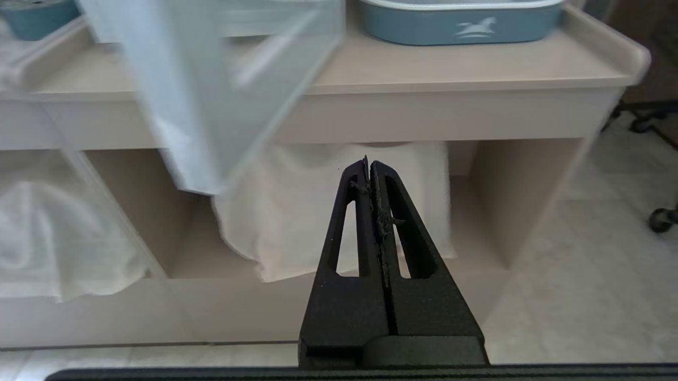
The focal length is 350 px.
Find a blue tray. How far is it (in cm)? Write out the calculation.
Location: (460, 23)
Edges: (362, 22), (557, 22)
Span in the image = 557 - 362 = 195 px
Real span ≈ 31.0 cm
Distance from the camera = focal length * real span / span in the image = 350 * 31.0 / 195 = 55.6 cm
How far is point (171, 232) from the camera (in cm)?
82.4
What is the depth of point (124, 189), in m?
0.648
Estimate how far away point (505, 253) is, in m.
0.818
